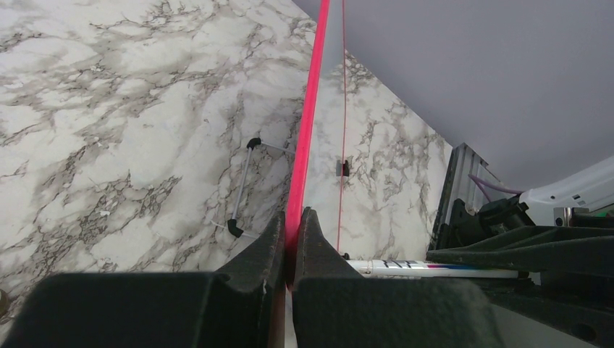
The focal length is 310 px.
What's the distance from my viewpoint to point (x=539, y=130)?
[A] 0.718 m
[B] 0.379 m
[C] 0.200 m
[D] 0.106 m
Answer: [A] 0.718 m
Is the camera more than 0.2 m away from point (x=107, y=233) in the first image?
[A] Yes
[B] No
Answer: [A] Yes
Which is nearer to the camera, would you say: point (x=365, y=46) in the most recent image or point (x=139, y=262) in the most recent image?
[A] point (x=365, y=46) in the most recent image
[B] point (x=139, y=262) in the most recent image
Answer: [B] point (x=139, y=262) in the most recent image
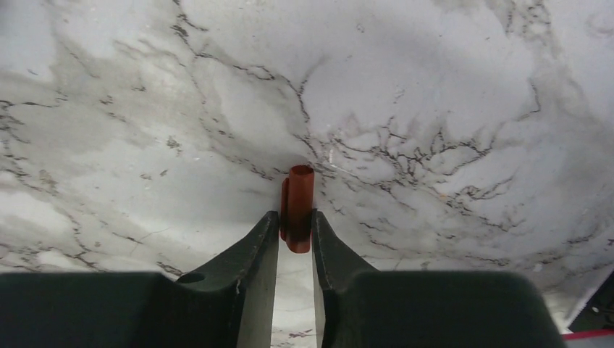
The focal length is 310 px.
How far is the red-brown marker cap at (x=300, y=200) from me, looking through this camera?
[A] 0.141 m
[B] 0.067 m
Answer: [A] 0.141 m
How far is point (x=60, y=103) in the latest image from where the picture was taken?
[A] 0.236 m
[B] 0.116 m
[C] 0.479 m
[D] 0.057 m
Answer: [B] 0.116 m
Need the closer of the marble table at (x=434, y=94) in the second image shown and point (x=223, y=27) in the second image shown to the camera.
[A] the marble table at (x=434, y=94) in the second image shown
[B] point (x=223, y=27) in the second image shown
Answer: [B] point (x=223, y=27) in the second image shown
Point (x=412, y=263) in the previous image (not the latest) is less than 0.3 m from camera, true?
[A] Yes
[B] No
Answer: [A] Yes
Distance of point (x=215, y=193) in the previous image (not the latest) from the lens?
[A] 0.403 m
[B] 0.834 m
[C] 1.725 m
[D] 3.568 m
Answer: [A] 0.403 m
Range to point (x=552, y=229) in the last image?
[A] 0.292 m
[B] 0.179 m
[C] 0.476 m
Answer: [B] 0.179 m
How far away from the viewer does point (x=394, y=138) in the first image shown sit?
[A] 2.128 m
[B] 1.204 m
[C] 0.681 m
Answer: [C] 0.681 m
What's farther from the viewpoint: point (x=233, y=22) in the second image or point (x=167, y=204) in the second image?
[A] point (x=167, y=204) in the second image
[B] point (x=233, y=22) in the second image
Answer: [A] point (x=167, y=204) in the second image
